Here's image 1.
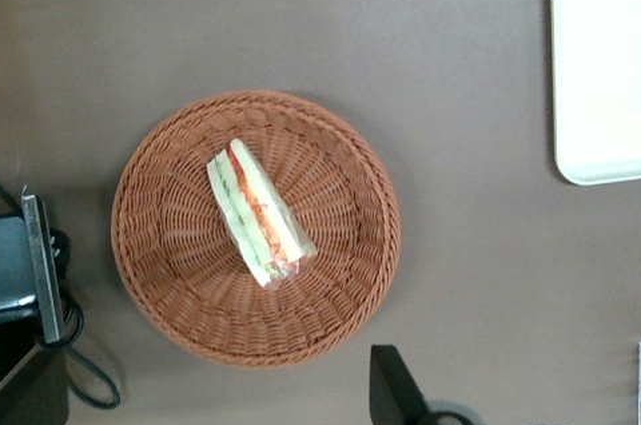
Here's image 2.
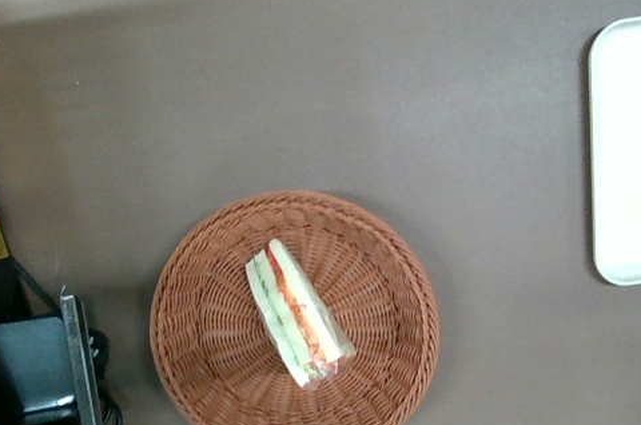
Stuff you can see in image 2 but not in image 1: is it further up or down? up
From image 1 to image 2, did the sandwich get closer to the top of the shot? no
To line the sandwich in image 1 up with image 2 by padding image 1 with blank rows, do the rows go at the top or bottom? top
